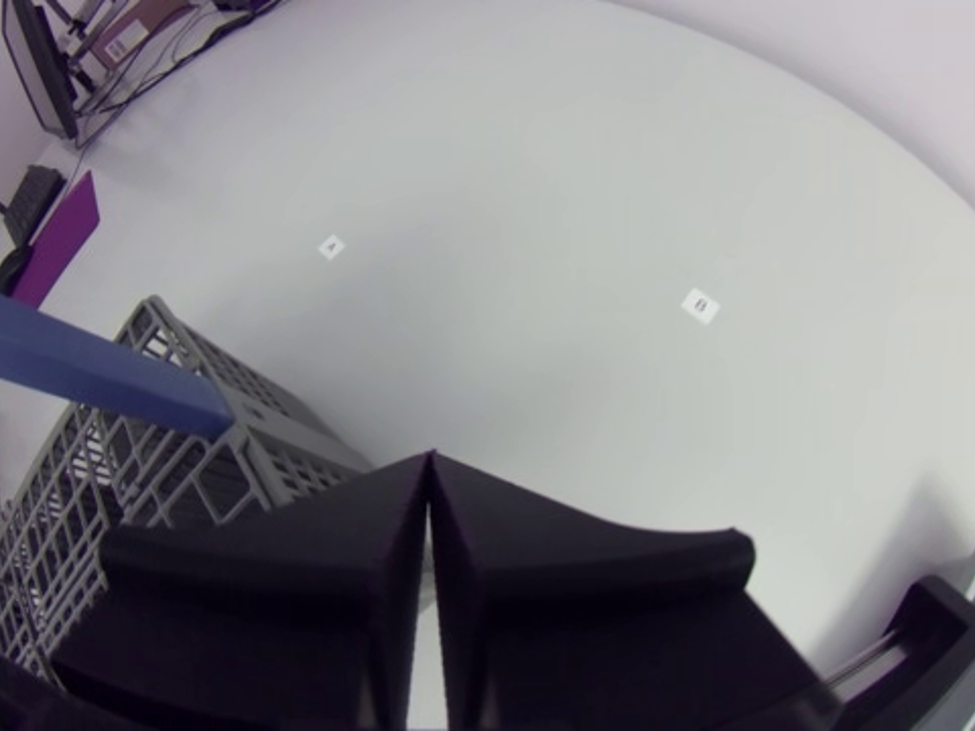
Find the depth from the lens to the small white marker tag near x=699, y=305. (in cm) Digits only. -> 21.4
